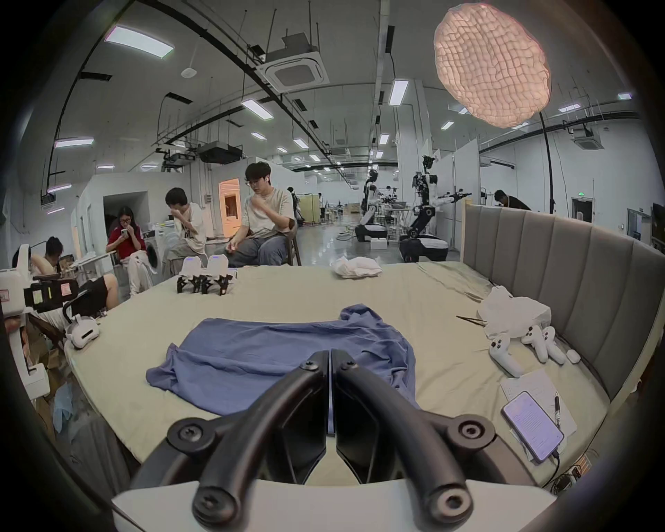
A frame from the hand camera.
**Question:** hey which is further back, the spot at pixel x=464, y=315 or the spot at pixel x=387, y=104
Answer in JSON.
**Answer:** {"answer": "spot at pixel x=387, y=104"}

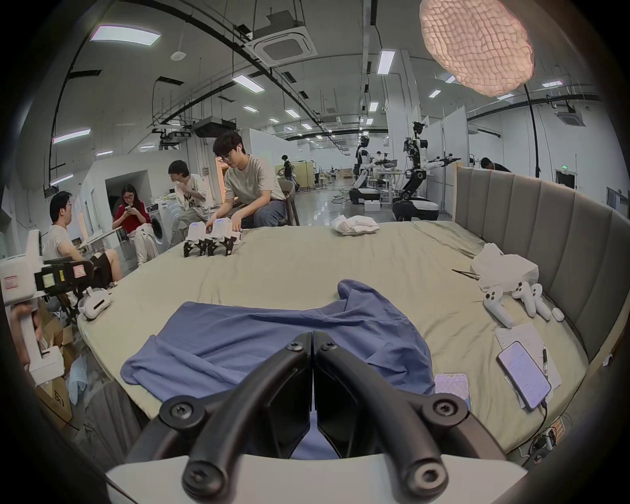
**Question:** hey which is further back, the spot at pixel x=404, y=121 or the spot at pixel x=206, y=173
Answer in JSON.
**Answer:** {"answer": "spot at pixel x=206, y=173"}

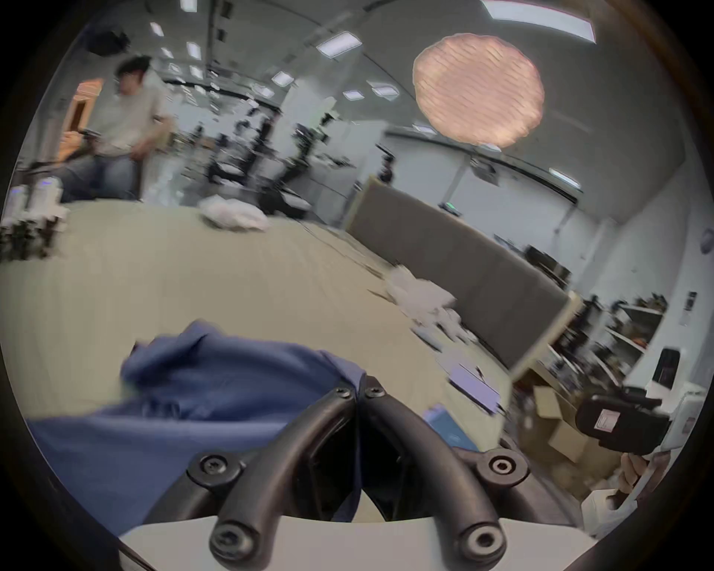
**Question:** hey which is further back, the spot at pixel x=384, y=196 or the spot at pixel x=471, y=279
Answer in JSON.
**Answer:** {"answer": "spot at pixel x=384, y=196"}

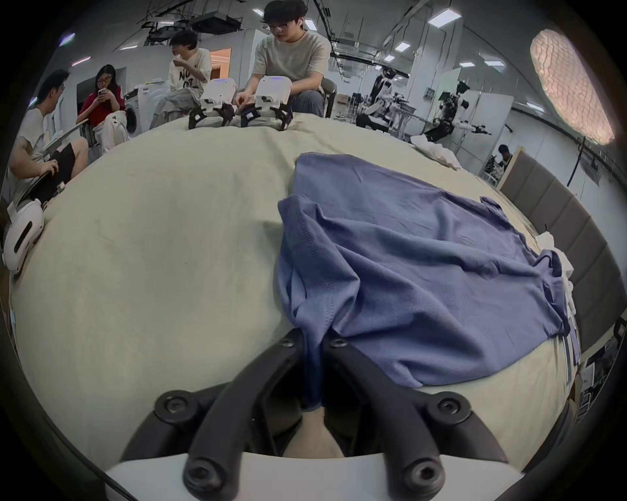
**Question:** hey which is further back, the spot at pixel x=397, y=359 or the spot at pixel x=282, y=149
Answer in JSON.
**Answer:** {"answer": "spot at pixel x=282, y=149"}

